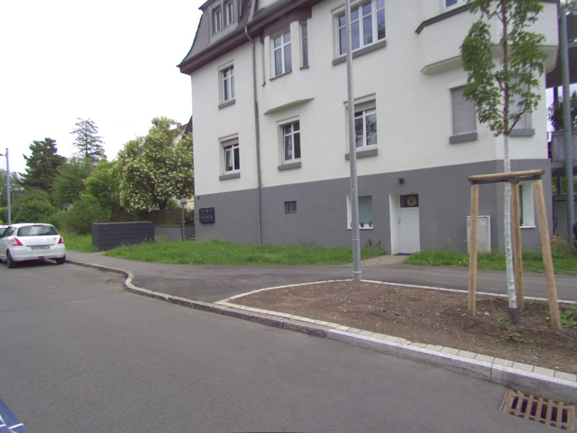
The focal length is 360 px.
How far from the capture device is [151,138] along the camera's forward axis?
20428mm

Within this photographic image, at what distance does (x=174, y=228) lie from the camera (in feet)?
64.9

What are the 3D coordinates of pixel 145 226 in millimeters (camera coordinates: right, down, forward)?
(-7303, 495, 18019)

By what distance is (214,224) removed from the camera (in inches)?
690

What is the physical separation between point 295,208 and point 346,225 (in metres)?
2.39

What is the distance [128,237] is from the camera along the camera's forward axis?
17.4 m

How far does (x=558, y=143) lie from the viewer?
10.8 meters

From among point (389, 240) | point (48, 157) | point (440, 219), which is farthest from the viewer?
point (48, 157)

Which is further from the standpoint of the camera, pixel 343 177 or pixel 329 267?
pixel 343 177

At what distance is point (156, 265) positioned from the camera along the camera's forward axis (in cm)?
1070

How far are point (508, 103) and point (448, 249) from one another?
18.9ft

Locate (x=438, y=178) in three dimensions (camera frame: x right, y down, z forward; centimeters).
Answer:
(428, -104, 1049)

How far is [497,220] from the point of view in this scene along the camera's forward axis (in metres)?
9.56

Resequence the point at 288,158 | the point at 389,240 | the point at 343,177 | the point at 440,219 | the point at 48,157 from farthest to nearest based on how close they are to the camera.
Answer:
1. the point at 48,157
2. the point at 288,158
3. the point at 343,177
4. the point at 389,240
5. the point at 440,219

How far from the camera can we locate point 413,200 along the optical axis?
11.5 meters

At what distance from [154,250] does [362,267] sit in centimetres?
820

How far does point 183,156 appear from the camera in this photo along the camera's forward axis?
20.9 m

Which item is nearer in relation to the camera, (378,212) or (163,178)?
(378,212)

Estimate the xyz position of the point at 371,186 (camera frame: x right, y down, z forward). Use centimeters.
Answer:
(271, -94, 1186)

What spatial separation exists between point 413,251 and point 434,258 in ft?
6.39

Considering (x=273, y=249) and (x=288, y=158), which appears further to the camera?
(x=288, y=158)

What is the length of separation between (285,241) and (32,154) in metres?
78.5

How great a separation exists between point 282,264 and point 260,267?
2.42 ft
